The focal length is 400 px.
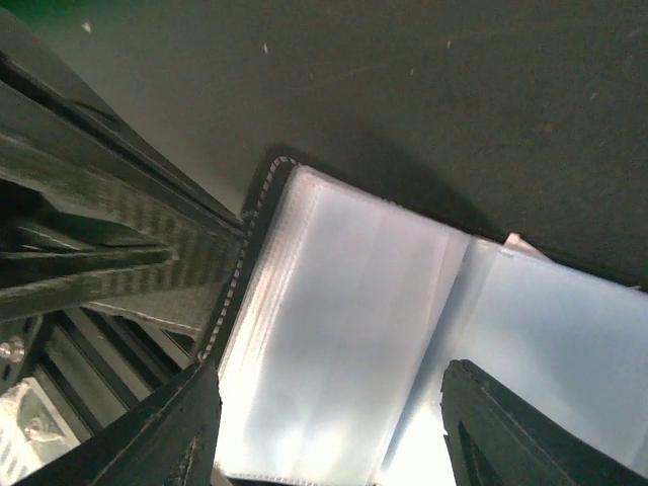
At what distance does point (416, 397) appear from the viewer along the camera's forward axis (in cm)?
13.6

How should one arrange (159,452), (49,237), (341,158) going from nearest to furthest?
(159,452), (49,237), (341,158)

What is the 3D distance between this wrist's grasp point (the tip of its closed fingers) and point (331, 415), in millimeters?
44

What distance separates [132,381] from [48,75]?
170 millimetres

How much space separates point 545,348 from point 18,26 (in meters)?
0.164

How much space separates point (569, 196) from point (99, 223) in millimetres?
146

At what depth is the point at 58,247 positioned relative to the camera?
0.106 meters

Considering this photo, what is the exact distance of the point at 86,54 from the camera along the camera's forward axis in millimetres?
261

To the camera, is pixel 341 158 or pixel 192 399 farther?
pixel 341 158

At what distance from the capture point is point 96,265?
0.097 metres

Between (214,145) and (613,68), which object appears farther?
(214,145)

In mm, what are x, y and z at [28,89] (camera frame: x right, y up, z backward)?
(-60, 32, -81)

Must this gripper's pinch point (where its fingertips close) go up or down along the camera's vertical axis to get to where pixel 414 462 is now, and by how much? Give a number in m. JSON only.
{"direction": "down", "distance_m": 0.042}

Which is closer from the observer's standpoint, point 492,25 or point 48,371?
point 492,25

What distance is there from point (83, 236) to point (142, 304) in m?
0.025

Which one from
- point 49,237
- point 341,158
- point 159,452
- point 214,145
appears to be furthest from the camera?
point 214,145

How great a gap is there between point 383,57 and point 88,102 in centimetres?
11.8

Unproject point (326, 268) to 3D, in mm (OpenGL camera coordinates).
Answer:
(2, -8, -124)

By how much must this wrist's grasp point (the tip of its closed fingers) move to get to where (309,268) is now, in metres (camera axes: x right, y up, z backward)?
(-0.006, 0.026, -0.027)

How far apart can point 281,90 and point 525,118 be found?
0.348 ft

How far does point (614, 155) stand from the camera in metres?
0.125

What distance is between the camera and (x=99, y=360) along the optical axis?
0.730ft

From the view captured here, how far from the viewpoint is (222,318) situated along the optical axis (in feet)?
0.390

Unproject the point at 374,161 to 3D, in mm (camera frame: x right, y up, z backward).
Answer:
(22, 34, -162)

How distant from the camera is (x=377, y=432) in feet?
0.450

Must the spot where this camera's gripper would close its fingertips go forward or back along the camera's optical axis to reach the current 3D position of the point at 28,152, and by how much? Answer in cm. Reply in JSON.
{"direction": "back", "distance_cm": 2.3}

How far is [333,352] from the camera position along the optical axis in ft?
0.423
